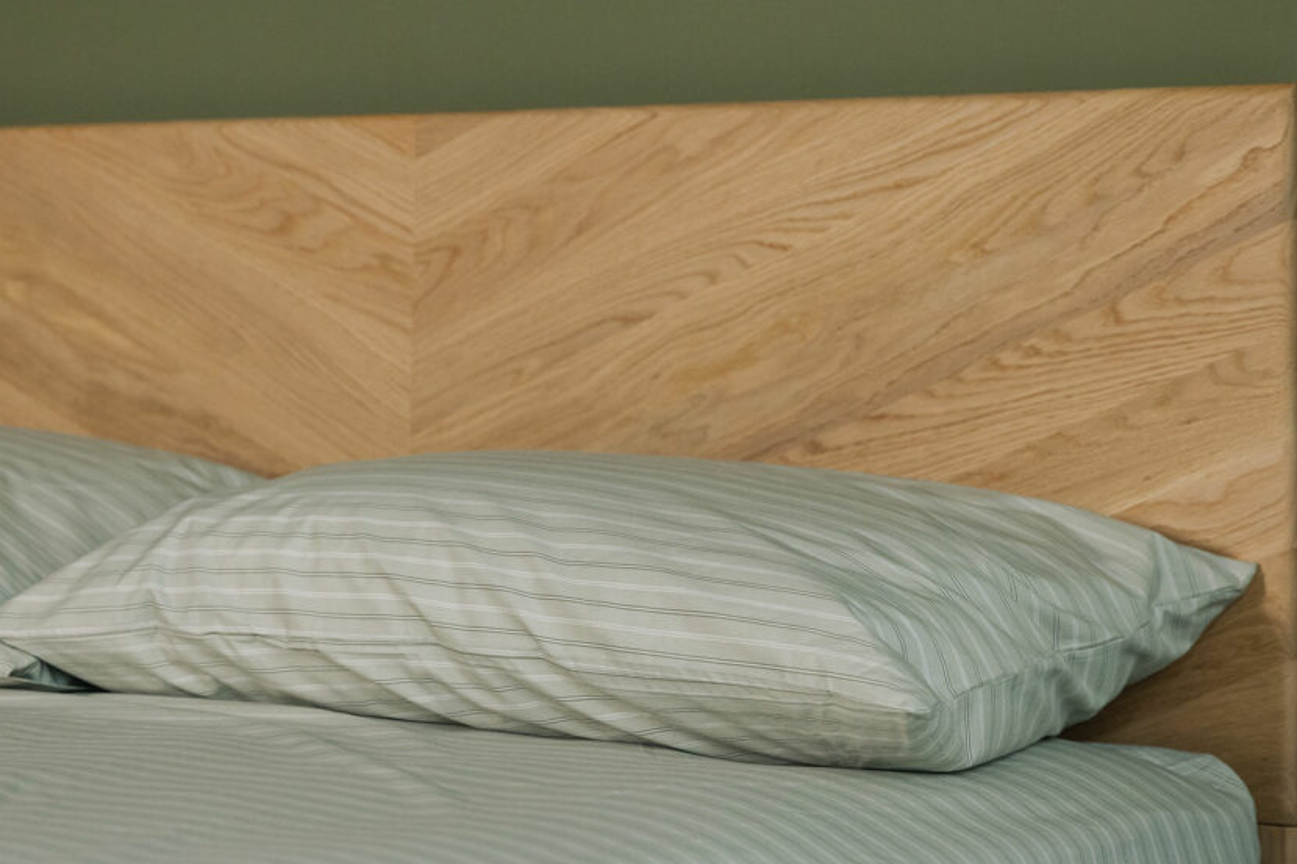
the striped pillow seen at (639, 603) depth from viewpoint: 163.7 cm
